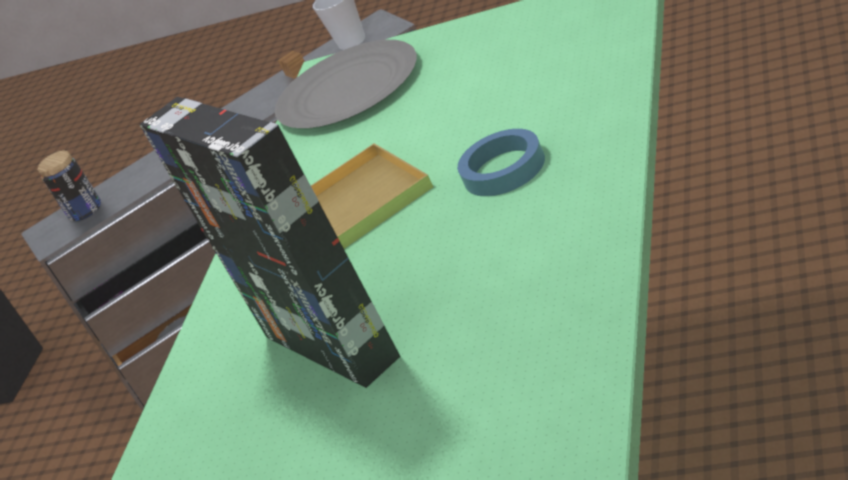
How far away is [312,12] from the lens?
460.4cm

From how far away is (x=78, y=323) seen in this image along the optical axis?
3515 mm

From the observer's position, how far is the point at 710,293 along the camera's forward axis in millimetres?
2638

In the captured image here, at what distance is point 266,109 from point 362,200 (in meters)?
1.119

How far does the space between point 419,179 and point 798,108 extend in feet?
5.382

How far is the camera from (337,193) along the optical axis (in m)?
1.726

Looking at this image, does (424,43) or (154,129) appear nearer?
(154,129)

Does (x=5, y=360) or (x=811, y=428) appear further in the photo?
(x=5, y=360)

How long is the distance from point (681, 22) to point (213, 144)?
8.188ft

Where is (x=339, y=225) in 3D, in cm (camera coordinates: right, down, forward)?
(-10.4, -1.8, 166.0)

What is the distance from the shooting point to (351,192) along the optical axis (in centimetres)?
171.4

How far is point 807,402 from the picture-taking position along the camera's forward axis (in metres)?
2.313

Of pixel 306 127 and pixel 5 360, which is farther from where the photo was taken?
pixel 5 360

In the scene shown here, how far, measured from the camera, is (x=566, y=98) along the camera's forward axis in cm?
169.9

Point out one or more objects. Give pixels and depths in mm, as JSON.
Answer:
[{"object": "tray", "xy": [368, 191], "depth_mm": 1699}, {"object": "plate", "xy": [345, 83], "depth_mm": 1976}]

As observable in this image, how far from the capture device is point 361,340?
4.477 ft

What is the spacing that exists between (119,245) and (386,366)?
54.69 inches

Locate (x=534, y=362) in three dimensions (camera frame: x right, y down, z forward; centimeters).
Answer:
(10.8, 12.0, 131.3)
